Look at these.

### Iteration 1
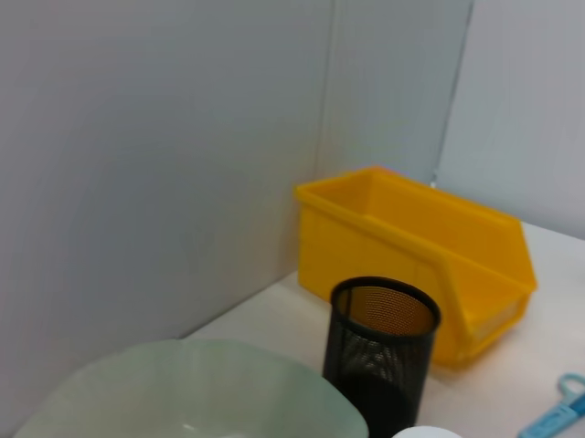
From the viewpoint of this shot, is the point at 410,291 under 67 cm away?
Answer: Yes
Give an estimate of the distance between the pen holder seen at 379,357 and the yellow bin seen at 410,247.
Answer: The segment joining the pen holder seen at 379,357 and the yellow bin seen at 410,247 has a length of 13.1 cm.
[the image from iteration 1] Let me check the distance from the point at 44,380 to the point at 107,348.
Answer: The Euclidean distance from the point at 44,380 to the point at 107,348 measures 5.5 cm.
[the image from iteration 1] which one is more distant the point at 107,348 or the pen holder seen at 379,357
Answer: Between the point at 107,348 and the pen holder seen at 379,357, the object deeper in the scene is the point at 107,348.

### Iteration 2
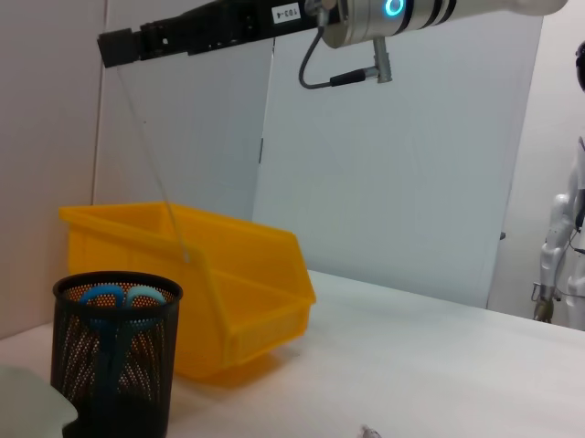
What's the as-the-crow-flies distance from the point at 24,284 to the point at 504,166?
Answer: The distance of the point at 24,284 from the point at 504,166 is about 65.5 cm.
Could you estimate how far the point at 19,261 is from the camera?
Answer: The camera sees the point at 19,261 at a depth of 52.1 cm.
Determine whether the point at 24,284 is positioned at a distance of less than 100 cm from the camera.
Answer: Yes
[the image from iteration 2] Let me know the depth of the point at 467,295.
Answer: The photo places the point at 467,295 at a depth of 86.1 cm.
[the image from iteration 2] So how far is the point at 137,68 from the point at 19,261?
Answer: The Euclidean distance from the point at 137,68 to the point at 19,261 measures 24.6 cm.
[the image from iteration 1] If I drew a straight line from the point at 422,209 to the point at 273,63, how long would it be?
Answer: The point at 422,209 and the point at 273,63 sit about 24.1 cm from each other.
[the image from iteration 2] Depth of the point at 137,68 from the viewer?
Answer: Measured from the camera, the point at 137,68 is 62.4 cm away.
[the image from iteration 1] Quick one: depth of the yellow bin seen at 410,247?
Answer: Measured from the camera, the yellow bin seen at 410,247 is 49.3 cm away.
